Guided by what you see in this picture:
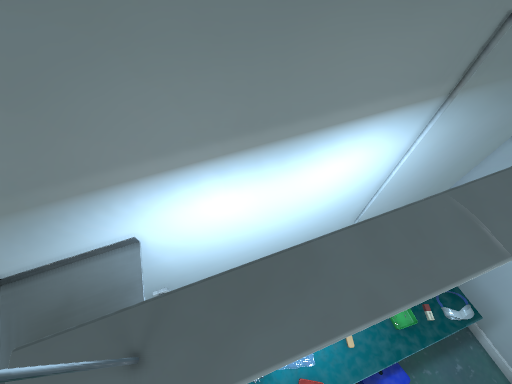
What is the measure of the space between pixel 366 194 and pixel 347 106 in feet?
2.469

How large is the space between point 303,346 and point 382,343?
52.14 inches

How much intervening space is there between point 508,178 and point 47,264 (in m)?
1.297

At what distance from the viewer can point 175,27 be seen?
0.378 meters

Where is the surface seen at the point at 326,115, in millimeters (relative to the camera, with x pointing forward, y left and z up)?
(667, -205, 222)

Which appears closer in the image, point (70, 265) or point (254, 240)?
point (70, 265)

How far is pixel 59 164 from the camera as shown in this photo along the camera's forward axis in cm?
49.9

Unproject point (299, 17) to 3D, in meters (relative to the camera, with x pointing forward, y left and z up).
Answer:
(0.432, -0.082, 0.328)

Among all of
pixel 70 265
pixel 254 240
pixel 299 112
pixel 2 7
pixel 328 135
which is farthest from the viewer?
pixel 254 240

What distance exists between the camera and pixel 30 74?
14.21 inches

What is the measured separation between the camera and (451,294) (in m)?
1.441

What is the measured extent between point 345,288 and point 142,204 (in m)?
0.597

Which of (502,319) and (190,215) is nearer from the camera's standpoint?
(190,215)

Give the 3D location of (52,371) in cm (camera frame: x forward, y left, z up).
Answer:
(19.4, 17.2, -15.2)

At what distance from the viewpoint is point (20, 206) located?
54.9 centimetres

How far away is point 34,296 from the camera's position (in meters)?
0.744

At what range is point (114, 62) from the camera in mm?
387

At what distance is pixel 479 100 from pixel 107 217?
1.405 m

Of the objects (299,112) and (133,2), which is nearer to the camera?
(133,2)

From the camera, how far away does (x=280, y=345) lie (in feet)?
1.115

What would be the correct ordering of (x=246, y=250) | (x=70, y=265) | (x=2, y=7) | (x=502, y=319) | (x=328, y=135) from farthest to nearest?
(x=502, y=319) → (x=246, y=250) → (x=70, y=265) → (x=328, y=135) → (x=2, y=7)

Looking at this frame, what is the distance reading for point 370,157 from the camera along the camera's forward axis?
0.958 m

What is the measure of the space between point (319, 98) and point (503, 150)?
5.132 ft
